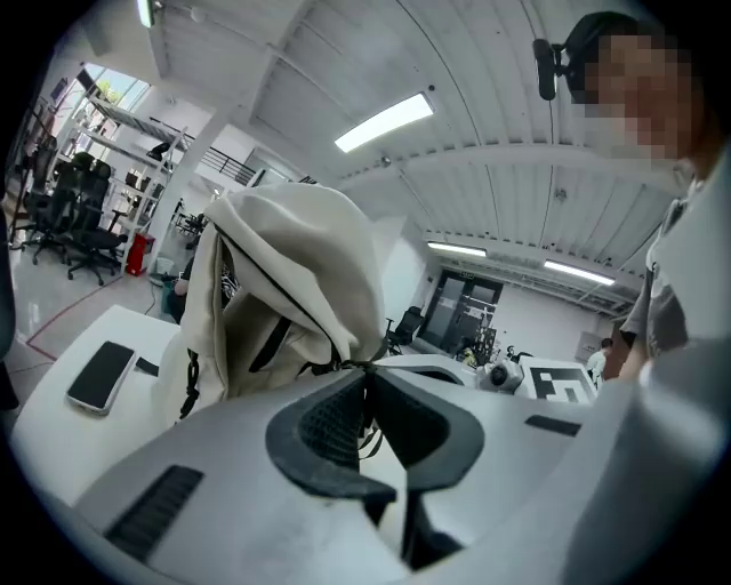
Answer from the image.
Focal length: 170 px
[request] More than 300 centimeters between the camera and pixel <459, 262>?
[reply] yes
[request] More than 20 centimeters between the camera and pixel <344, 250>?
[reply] no
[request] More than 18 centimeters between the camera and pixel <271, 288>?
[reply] no
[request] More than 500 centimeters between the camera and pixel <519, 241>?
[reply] no
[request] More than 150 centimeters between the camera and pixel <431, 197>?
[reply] yes
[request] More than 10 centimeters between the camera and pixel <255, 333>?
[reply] yes
